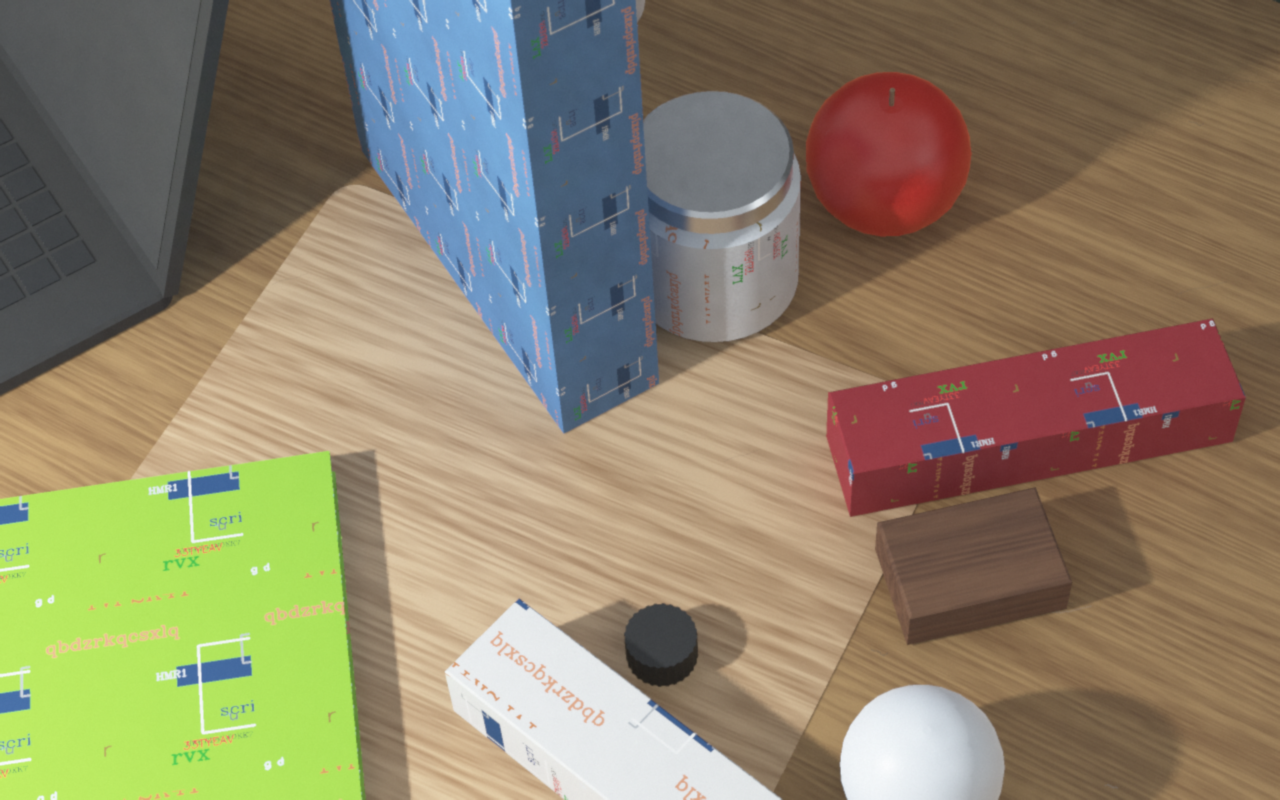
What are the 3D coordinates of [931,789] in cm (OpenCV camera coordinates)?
(11.6, 15.5, 96.4)

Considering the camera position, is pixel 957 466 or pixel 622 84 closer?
pixel 622 84

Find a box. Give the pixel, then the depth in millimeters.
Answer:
[1033, 417], 1083 millimeters

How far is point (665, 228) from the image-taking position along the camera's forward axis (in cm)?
109.6

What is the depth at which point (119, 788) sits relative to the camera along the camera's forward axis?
40.23 inches

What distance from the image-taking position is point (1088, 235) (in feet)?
3.894

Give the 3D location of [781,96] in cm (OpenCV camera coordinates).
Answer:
(7.2, -15.5, 124.5)

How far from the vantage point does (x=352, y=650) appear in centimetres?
107.5

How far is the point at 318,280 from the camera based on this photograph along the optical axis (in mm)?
1190

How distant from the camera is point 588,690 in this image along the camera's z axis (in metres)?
1.017

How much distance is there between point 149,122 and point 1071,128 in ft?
1.495

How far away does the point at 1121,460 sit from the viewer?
110.9 centimetres

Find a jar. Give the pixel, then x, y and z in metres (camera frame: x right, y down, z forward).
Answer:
(721, 215), at (0.036, -0.082, 1.079)

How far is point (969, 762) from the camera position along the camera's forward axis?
968 millimetres

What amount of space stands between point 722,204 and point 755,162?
2.8cm

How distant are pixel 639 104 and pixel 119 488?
0.312 m

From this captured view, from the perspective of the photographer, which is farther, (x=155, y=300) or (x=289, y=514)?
(x=155, y=300)

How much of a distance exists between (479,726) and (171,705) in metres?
0.132
